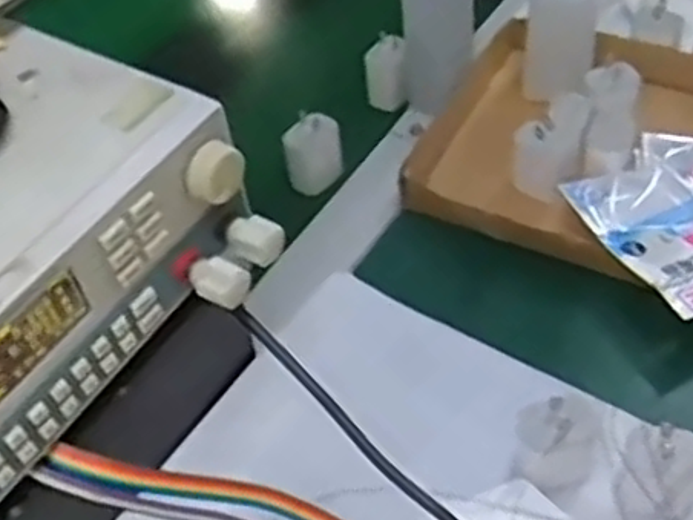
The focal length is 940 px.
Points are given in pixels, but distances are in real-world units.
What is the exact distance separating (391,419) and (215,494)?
0.14m

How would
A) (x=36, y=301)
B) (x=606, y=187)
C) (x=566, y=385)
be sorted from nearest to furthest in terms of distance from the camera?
(x=36, y=301) < (x=566, y=385) < (x=606, y=187)

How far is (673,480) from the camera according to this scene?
0.48 metres

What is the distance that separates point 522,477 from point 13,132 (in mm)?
316

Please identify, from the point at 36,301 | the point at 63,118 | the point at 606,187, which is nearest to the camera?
the point at 36,301

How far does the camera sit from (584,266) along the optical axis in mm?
621

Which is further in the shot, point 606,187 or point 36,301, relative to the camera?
point 606,187

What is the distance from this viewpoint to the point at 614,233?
61.1cm

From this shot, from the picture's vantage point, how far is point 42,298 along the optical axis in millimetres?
418

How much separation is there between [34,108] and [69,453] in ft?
0.53

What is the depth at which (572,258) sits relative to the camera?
623mm

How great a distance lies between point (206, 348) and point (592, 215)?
0.866 feet

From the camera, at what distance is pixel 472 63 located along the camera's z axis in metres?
0.72

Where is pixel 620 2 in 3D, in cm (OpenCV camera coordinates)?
(24.3, -22.9, 80.4)

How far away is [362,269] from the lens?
0.63 m

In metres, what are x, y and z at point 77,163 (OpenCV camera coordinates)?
(-0.117, -0.043, 0.434)

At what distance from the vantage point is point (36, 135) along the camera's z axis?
45.0 centimetres

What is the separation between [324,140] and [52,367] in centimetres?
31.0

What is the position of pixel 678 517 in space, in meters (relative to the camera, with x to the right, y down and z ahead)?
(0.172, 0.134, 0.478)

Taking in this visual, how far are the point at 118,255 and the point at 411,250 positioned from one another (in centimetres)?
24.9

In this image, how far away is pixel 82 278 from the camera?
0.43 m

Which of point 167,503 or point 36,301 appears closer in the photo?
point 36,301

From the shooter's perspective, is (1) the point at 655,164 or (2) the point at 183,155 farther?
(1) the point at 655,164
